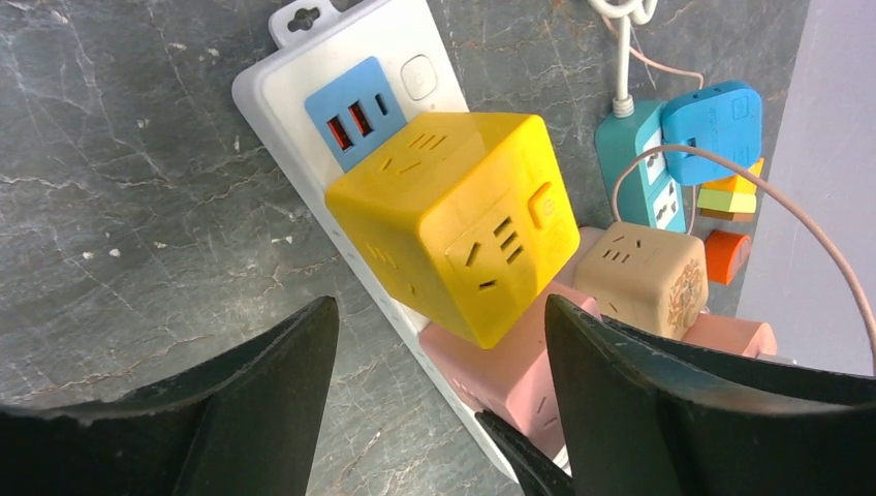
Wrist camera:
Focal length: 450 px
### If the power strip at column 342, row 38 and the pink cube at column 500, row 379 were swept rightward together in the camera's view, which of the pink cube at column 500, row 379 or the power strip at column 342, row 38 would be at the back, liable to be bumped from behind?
The power strip

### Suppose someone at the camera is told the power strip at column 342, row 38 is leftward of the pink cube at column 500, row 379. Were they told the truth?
Yes

